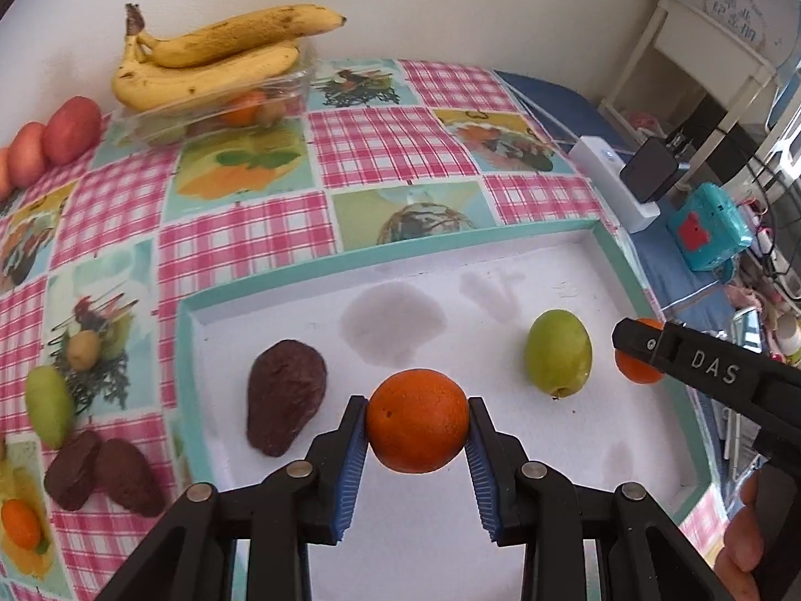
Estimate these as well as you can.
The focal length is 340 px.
To sit at the horizontal centre of the frame, the green fruit located at column 558, row 354 should move left.
direction to move the green fruit located at column 558, row 354 to reach the small orange located at column 417, row 414, left or right: left
Carrying the green fruit located at column 558, row 354 to the dark wrinkled fruit located at column 288, row 377 means a horizontal move to the left in the frame.
